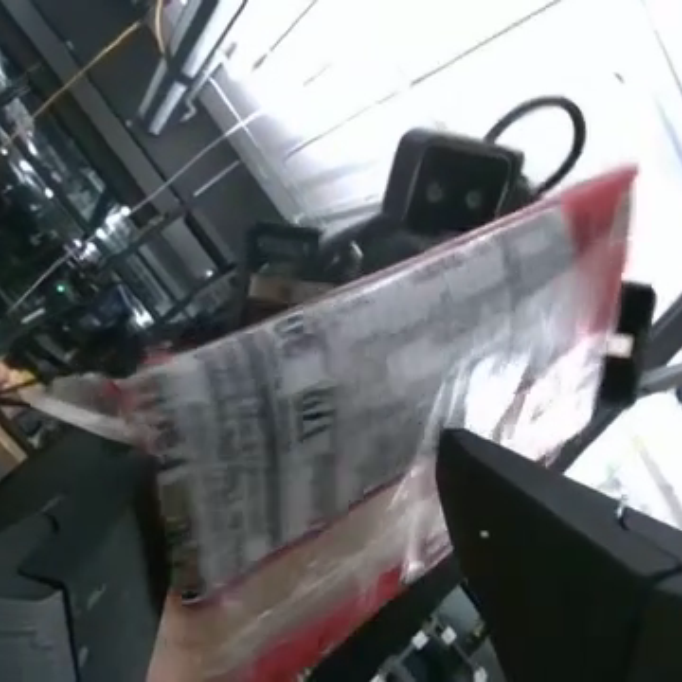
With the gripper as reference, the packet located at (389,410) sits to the right.
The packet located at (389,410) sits 4 inches from the camera.
